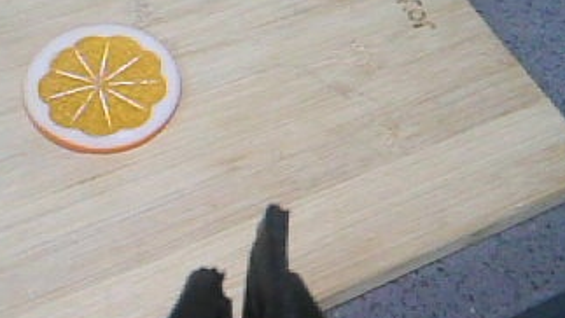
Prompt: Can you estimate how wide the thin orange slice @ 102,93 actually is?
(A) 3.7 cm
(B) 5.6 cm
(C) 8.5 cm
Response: B

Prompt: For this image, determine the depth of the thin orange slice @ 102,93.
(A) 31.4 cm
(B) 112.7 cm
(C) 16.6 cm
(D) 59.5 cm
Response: A

